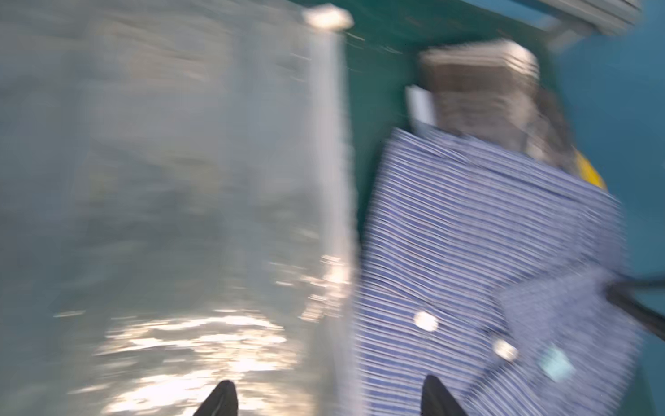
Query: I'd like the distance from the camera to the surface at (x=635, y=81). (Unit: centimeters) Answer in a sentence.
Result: In camera coordinates, the surface at (x=635, y=81) has a depth of 42.6 cm.
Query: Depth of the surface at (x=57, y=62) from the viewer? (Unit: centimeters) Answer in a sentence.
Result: The surface at (x=57, y=62) lies at roughly 17.0 cm from the camera.
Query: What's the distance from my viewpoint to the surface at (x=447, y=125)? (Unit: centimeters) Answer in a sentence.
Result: The surface at (x=447, y=125) has a depth from the camera of 28.6 cm.
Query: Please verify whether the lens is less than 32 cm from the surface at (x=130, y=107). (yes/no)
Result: yes
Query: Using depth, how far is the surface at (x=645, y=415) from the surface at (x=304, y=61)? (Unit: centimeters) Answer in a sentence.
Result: The surface at (x=304, y=61) lies at a distance from the surface at (x=645, y=415) of about 62.8 cm.
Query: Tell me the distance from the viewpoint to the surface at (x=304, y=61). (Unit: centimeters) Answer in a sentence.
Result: The surface at (x=304, y=61) appears at a camera distance of 24.8 cm.
